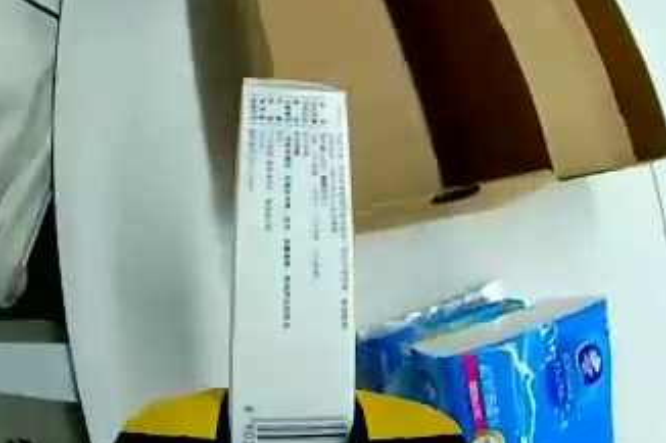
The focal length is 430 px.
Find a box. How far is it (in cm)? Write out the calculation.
Position in the image: (293, 278)
Endpoints: (233, 313), (352, 313)
Size in the image = 352 − 233 = 119 px
Physical size ≈ 2.6 cm
Distance from the camera = focal length × physical size ÷ size in the image = 430 × 2.6 ÷ 119 = 9.4 cm
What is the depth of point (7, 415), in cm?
80.4
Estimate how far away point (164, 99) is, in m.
0.286
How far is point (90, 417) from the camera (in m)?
0.231
